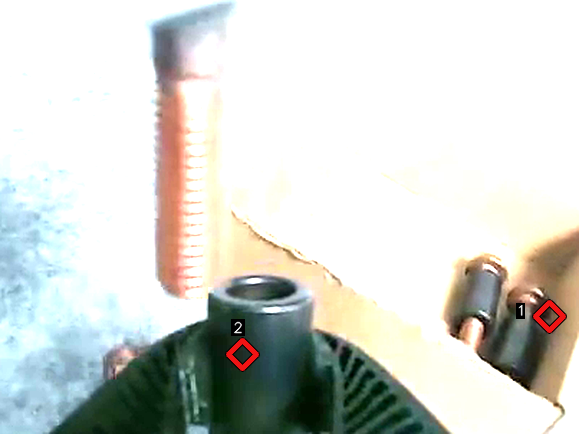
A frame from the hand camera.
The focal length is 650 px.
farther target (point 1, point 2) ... point 1
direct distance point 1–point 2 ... 24.3 centimetres
